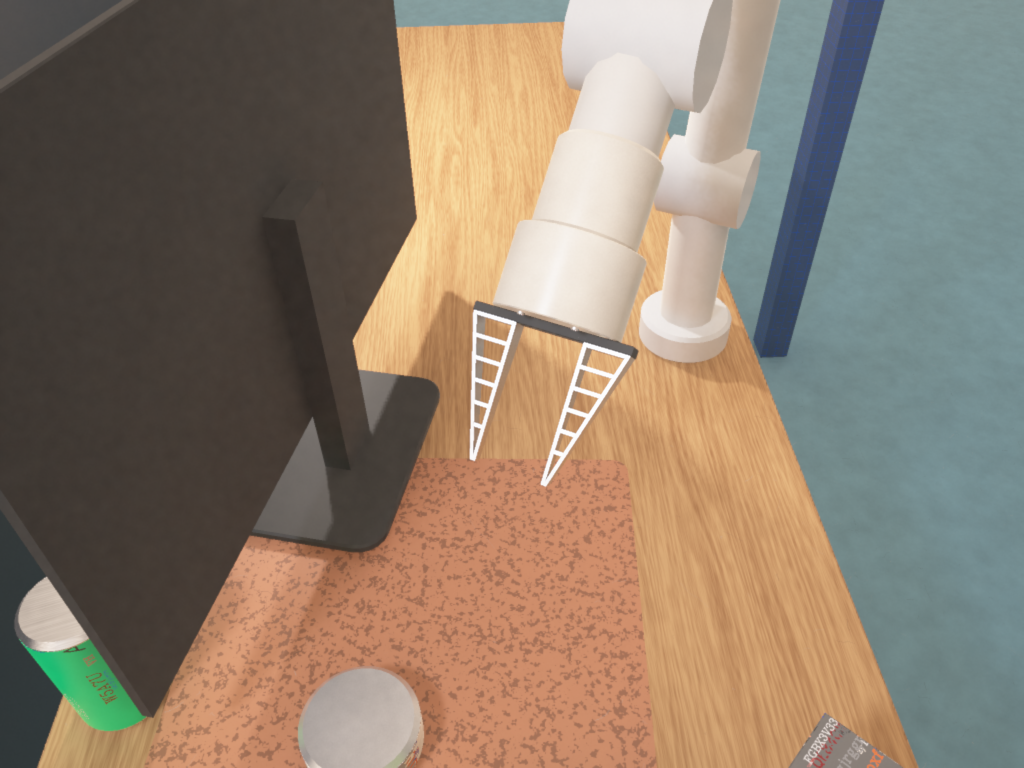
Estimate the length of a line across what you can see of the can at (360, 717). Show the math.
Real size ≈ 8.4 cm
Edges: (300, 717), (421, 717)
Size in pixels = 421 − 300 = 121 px
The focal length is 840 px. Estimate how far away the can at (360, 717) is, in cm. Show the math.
Depth = focal length × real size ÷ size in pixels = 840 × 8.4 ÷ 121 = 58.3 cm
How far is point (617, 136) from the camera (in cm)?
47.3
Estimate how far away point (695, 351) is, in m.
0.885
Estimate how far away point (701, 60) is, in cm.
47.2
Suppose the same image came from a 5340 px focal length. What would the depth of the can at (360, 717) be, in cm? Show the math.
Depth = focal length × real size ÷ size in pixels = 5340 × 8.4 ÷ 121 = 370.7 cm
